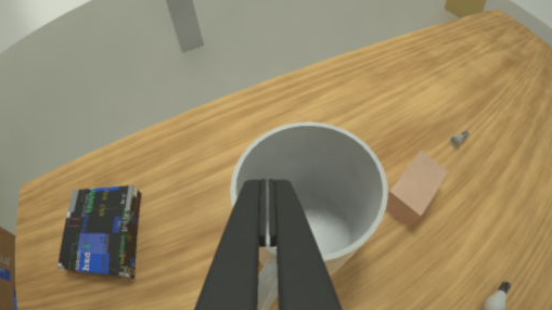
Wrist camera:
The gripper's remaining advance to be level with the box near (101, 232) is 5.9 cm.
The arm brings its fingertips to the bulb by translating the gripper 19.9 cm to the right, 12.3 cm down and 3.3 cm back.
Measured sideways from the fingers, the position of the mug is 5.1 cm to the right.
